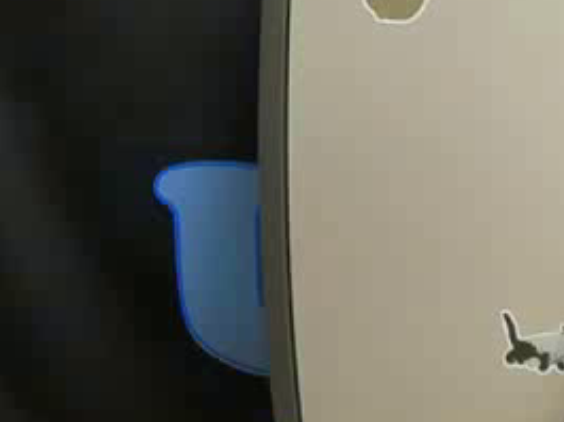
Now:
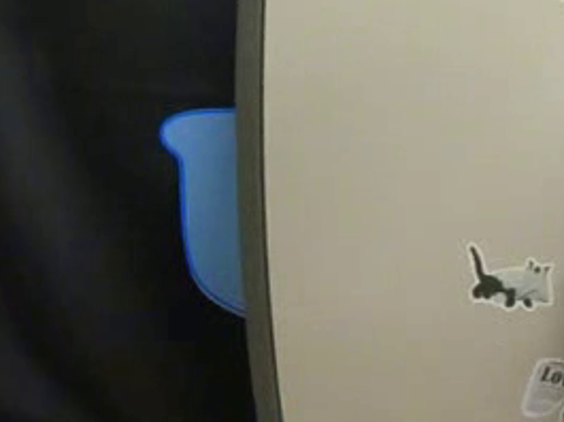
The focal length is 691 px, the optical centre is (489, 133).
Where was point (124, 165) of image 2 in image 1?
[116, 217]
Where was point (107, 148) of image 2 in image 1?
[97, 198]
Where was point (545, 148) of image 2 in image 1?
out of view
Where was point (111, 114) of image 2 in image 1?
[102, 163]
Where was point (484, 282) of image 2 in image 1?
[517, 347]
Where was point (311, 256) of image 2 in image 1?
[340, 324]
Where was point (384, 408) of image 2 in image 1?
out of view
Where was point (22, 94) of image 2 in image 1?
[10, 140]
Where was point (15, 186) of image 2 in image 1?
[5, 234]
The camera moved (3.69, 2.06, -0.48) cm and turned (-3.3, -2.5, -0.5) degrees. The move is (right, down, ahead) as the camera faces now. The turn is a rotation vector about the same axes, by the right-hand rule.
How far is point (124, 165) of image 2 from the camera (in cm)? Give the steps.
Match in image 1: (116, 217)
Lens distortion: too large to triangulate
Depth ≈ 79.7 cm
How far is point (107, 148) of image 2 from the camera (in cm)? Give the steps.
Match in image 1: (97, 198)
Lens distortion: too large to triangulate
Depth ≈ 79.1 cm
